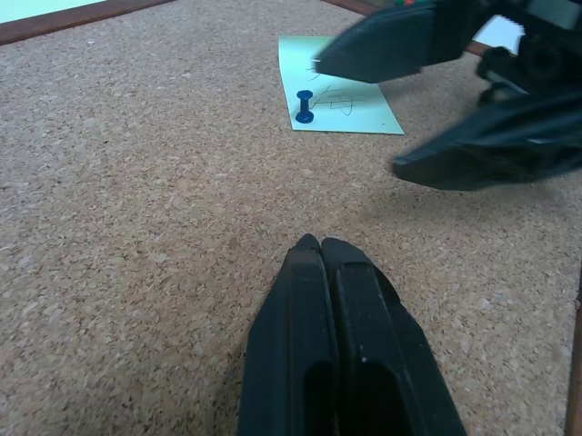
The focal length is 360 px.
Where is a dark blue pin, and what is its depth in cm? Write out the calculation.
Location: (304, 117)
Edge pixels: (304, 90), (304, 123)
Size in the image = 123 − 90 = 33 px
Physical size ≈ 1.4 cm
Distance from the camera = focal length × physical size ÷ size in the image = 360 × 1.4 ÷ 33 = 15.3 cm
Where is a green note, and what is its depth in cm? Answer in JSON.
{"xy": [344, 104], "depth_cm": 17.3}
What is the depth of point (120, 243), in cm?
10.5
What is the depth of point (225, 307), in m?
0.10
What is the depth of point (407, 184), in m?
0.14
